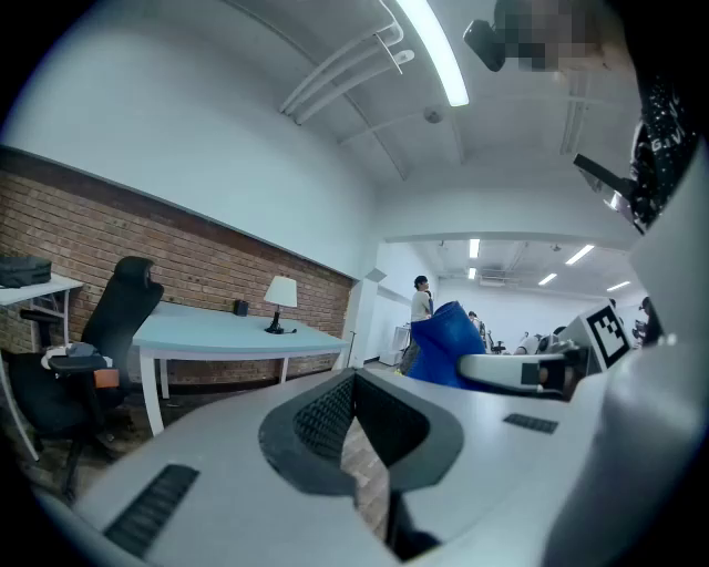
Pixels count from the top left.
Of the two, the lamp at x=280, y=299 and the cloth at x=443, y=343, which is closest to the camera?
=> Pretty sure it's the cloth.
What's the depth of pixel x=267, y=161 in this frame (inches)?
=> It's roughly 48 inches from the lens.
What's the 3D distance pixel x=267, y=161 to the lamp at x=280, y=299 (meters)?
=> Approximately 1.29 meters.
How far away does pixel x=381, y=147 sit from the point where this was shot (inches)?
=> 76 inches or so.
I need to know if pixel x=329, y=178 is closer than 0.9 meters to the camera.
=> No.
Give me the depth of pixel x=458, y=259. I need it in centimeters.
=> It's about 466 centimeters away.
